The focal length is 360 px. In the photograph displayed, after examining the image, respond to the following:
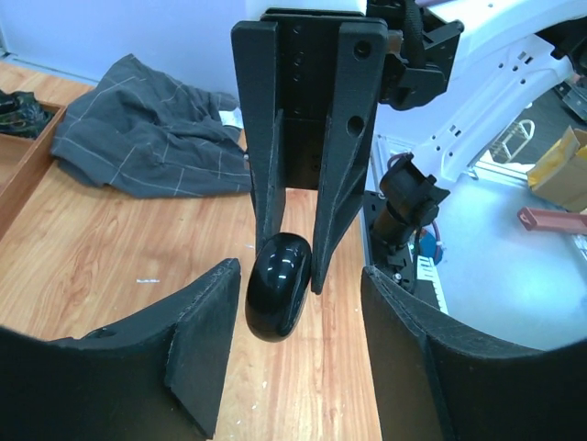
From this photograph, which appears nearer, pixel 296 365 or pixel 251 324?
pixel 251 324

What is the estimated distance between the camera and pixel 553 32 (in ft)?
1.251

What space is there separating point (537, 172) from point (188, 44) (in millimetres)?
827

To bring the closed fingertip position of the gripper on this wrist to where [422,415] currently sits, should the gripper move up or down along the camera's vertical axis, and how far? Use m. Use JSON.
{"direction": "down", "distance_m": 0.020}

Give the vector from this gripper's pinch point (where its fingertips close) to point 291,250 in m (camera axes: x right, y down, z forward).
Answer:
(-0.003, -0.007, 0.000)

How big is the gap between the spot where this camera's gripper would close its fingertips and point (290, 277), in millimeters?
7

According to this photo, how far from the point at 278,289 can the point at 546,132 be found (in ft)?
11.731

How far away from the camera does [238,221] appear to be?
0.539 meters

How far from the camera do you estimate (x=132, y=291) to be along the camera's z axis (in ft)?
1.386

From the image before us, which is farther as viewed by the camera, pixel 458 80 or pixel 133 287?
pixel 458 80

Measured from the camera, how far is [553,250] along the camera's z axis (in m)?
0.722

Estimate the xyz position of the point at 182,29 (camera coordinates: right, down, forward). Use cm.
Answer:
(-21.8, -36.3, 66.6)

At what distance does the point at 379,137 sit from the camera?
81.7 cm

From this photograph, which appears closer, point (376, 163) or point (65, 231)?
point (65, 231)

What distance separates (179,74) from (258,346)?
1.900ft

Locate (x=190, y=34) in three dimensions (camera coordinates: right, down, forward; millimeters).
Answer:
(-206, -357, 671)

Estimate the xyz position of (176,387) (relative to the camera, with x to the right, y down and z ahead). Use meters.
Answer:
(-0.027, 0.035, 0.077)

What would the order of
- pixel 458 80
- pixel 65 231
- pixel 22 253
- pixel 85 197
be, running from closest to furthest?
pixel 22 253
pixel 65 231
pixel 85 197
pixel 458 80

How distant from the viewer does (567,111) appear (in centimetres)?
350.7

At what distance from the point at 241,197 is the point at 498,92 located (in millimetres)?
380

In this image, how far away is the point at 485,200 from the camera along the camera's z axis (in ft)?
2.533

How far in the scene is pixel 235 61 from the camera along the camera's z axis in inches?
6.55

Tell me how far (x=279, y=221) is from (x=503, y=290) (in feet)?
1.816

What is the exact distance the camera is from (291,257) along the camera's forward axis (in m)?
0.147

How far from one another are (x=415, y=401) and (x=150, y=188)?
513 millimetres

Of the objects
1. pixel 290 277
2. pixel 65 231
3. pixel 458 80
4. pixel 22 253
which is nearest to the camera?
pixel 290 277

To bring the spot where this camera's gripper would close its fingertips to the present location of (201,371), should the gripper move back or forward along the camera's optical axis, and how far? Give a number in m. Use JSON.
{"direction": "back", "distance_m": 0.054}
